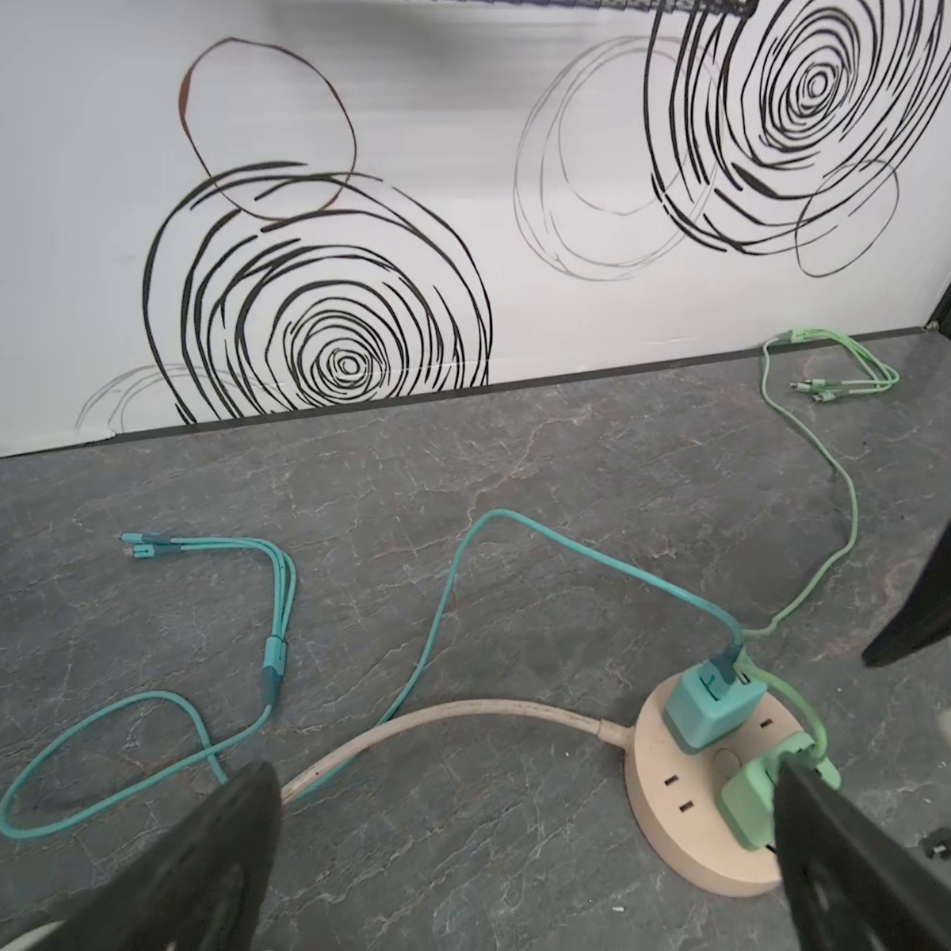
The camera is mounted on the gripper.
Along the gripper's forward direction, how far do the fingertips have left to the green plug at (745, 803)?
[A] 1.8in
[B] 3.7in
[C] 7.7in
Answer: B
alignment move for the green plug at (745, 803)?
[A] 4.1in to the left and 5.7in up
[B] 4.1in to the right and 5.7in down
[C] 4.1in to the right and 5.7in up
[D] 4.1in to the left and 5.7in down
Answer: B
My fingers vs the teal plug at (713, 701): how far apart, left to right?
[A] 3.7in to the left
[B] 3.7in to the right
Answer: B
How much reach is still needed along the approach axis to get level with the teal plug at (713, 701)?
[A] 4.9in
[B] 8.2in
Answer: A
